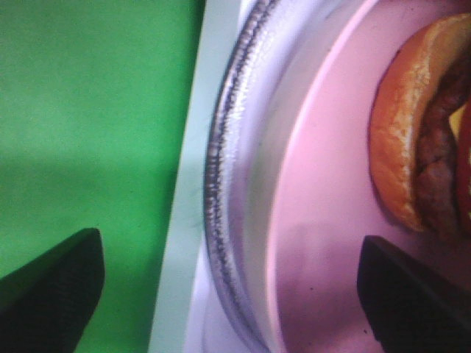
Query: How far to go forward till I'm level with the burger in mm?
Result: 41
Query: What left/right and up/down correction puts the burger dead ahead of the jaws in mm? Positive means right and up.
Result: (76, 26)
